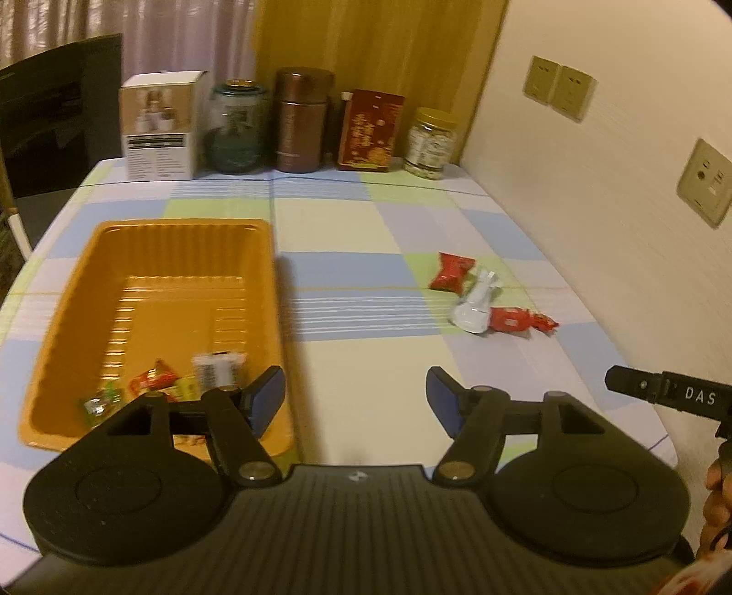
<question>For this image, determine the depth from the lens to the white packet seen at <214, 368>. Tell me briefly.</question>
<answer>Somewhere near 27.6cm.</answer>
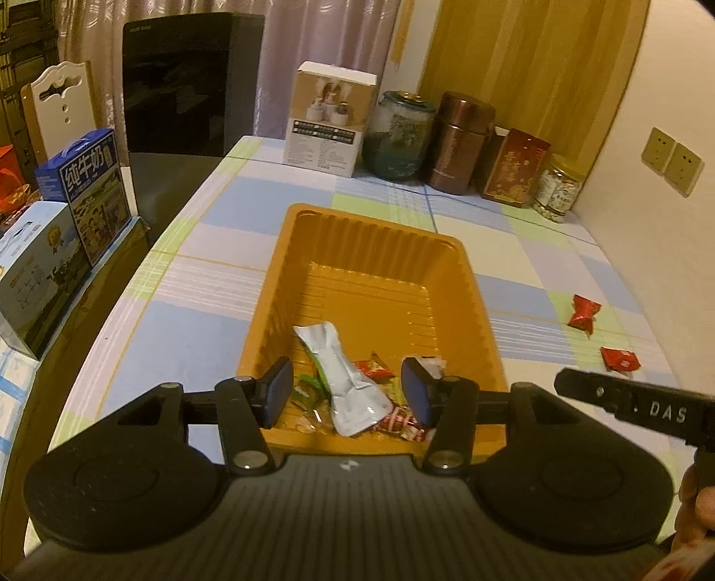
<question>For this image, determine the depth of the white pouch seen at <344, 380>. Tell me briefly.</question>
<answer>Somewhere near 27.3cm.</answer>
